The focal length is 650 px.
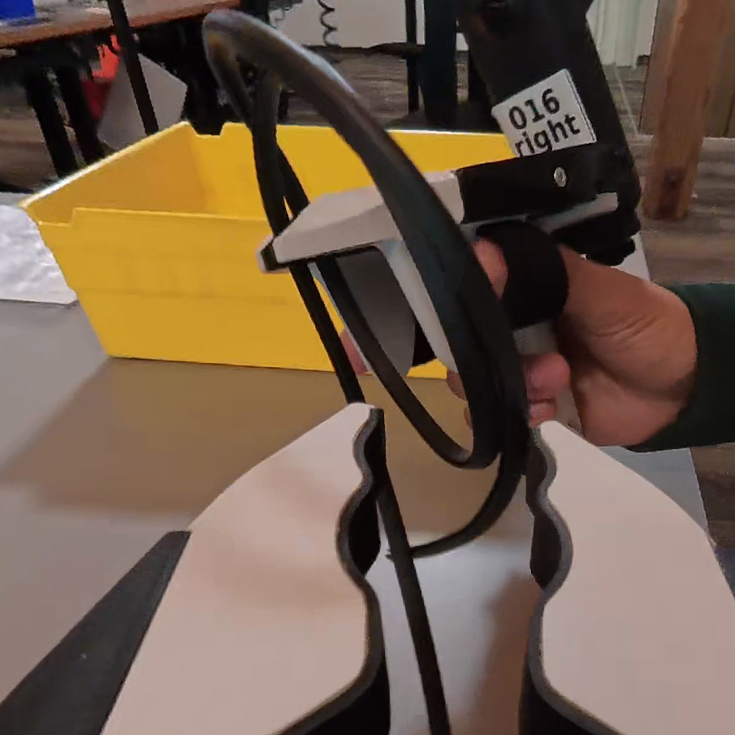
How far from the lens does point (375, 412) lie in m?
0.126

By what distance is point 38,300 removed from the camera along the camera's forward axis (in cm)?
55.6

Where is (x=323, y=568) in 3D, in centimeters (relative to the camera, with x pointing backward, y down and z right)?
(-8.7, 2.8, -0.6)

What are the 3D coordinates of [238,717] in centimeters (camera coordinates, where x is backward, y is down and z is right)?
(-6.7, 3.7, -1.3)

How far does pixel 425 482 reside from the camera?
33.4 cm

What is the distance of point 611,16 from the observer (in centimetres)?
520.4

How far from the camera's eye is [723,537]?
3.894 ft

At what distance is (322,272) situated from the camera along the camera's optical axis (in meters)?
0.205

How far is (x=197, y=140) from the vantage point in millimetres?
589

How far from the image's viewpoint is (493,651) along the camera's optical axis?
24.0 cm

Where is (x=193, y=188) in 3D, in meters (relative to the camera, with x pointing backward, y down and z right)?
(-0.591, -0.137, -0.135)

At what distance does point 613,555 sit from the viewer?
0.271ft
